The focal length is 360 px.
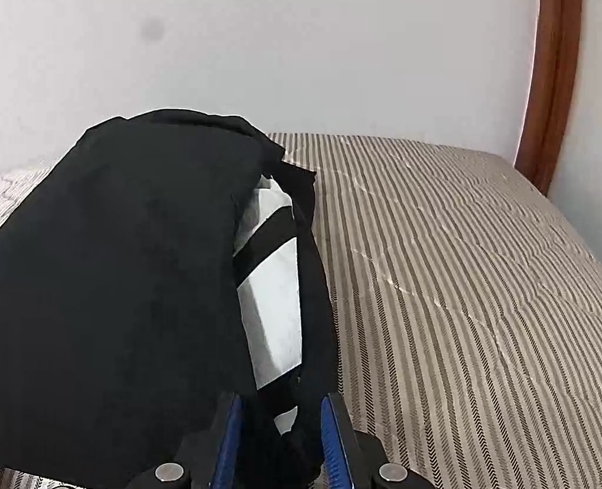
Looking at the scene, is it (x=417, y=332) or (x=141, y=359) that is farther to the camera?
(x=417, y=332)

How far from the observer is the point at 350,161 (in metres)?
0.436

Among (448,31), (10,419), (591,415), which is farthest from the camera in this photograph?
(448,31)

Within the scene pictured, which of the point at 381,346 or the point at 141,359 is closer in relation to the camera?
the point at 141,359

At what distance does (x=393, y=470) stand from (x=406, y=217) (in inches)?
11.32

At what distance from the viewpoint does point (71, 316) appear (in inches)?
6.12

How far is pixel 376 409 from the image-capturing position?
175mm

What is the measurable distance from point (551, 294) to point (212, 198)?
0.272m

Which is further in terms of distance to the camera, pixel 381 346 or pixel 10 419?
pixel 381 346

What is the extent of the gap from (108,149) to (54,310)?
0.183 metres

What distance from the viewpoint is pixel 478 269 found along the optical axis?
274mm

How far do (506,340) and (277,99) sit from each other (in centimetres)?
43.1

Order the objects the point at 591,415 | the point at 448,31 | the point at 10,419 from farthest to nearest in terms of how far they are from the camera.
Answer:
the point at 448,31, the point at 591,415, the point at 10,419

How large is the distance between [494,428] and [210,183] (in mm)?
225

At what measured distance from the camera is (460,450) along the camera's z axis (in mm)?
153

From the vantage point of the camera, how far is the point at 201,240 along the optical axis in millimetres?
190

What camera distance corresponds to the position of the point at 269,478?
0.373 ft

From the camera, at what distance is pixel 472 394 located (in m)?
0.181

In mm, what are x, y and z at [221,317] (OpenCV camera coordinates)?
(-35, 31, 155)

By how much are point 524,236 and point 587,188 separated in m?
0.215

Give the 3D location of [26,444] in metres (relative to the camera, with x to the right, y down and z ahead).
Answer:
(-0.125, 0.084, 0.112)

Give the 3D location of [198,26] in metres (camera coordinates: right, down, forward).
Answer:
(-0.135, -0.312, 0.437)

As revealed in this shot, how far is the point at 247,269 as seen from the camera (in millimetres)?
180
